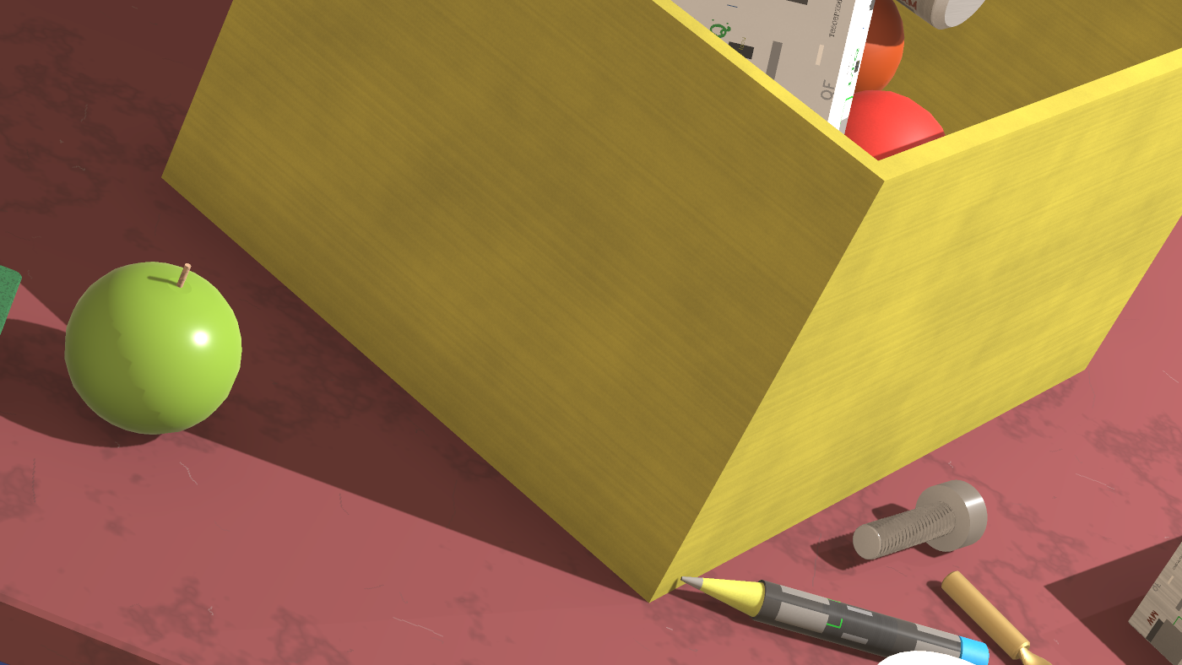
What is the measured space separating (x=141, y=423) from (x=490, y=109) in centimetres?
19.4

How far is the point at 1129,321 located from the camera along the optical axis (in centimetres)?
164.0

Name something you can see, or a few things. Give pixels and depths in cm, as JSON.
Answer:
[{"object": "marker", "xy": [837, 620], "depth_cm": 128.1}]

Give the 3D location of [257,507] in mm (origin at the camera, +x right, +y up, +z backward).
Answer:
(-131, -69, -1207)

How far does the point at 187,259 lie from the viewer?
4.343 ft

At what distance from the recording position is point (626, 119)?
1.212m

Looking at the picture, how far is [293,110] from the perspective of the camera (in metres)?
1.312

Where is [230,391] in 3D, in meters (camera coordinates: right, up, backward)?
(-0.148, -0.024, -1.261)

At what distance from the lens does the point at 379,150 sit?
1.290 metres

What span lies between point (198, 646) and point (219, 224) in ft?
0.915

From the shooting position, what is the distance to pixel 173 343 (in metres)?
1.175

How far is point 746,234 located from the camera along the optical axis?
119.1cm

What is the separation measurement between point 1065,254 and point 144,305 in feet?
1.482

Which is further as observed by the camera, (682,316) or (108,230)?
(108,230)

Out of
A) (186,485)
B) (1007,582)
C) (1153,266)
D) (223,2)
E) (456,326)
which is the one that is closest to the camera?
(186,485)

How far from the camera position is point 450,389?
1.298m

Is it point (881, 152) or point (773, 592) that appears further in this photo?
point (881, 152)

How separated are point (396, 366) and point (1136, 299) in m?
0.519
